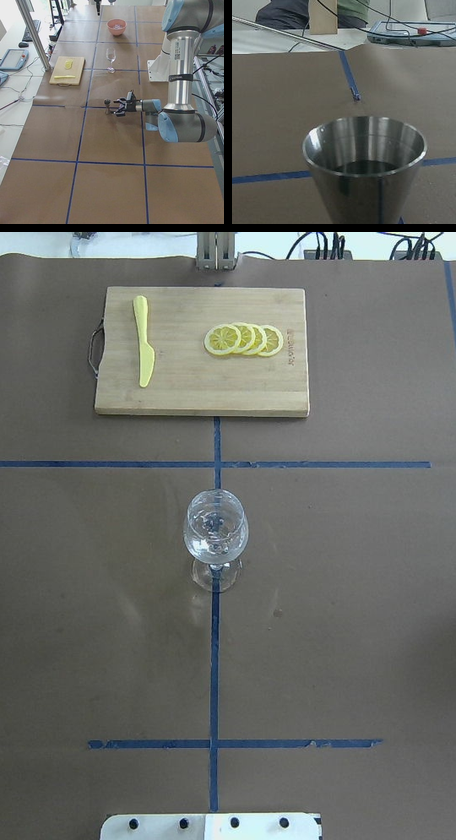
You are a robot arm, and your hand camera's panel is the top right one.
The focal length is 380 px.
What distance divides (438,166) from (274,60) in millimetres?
400

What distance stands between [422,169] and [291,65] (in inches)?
14.02

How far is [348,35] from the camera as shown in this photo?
1.293m

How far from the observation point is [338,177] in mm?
130

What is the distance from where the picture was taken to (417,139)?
150 millimetres

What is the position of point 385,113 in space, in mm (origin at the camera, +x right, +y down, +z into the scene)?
(49, 2, 451)

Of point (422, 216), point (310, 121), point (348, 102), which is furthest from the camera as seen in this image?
point (348, 102)

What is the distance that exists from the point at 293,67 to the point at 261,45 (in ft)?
1.910

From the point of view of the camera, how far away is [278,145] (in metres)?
0.388

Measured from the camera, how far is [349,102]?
0.483 meters

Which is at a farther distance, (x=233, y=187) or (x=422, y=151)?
(x=233, y=187)

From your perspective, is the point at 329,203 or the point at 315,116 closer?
the point at 329,203

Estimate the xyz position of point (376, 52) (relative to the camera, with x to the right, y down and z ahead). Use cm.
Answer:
(5.9, -10.9, 69.0)

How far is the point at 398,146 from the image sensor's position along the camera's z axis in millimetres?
158

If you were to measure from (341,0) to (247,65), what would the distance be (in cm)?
102.5

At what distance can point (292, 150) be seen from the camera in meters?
0.380

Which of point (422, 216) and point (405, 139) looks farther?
point (422, 216)

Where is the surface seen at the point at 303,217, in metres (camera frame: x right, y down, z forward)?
(-0.029, 0.077, 0.288)

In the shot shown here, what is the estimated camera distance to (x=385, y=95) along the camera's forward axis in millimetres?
503

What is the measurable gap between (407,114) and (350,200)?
319 millimetres

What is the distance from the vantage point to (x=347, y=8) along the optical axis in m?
1.584

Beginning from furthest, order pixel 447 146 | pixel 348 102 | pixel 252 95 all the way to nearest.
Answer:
pixel 252 95, pixel 348 102, pixel 447 146

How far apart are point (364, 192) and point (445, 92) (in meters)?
0.402
